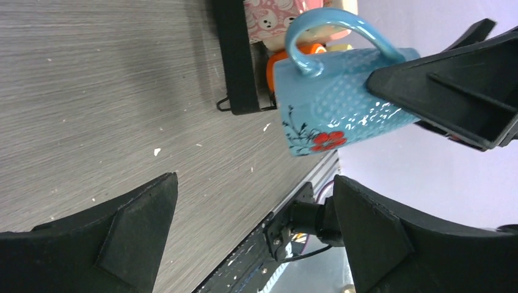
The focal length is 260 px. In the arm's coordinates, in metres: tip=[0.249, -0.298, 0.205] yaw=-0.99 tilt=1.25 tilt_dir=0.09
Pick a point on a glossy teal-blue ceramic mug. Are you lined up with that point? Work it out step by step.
Glossy teal-blue ceramic mug: pixel (333, 115)
Spot straight below the gripper: (100, 180)
Gap right in the image ≈ 0.055 m
Gap up in the image ≈ 0.044 m
Image right, in the arm's axes = (cos(yaw), sin(yaw)) = (cos(-0.99), sin(-0.99)) = (0.549, -0.836)
Image up, in the arm's axes = (-sin(yaw), cos(yaw)) = (0.836, 0.549)
Move = gap right × image right + gap up × image up = 0.055 × (0.549, -0.836) + 0.044 × (0.836, 0.549) = (0.067, -0.022) m
Target = tip + move = (0.249, -0.298) + (0.067, -0.022) = (0.316, -0.320) m
Length of the move = √(0.067² + (-0.022)²) = 0.071 m
Lined up (within 0.02 m)? 0.071 ≥ 0.02, so no
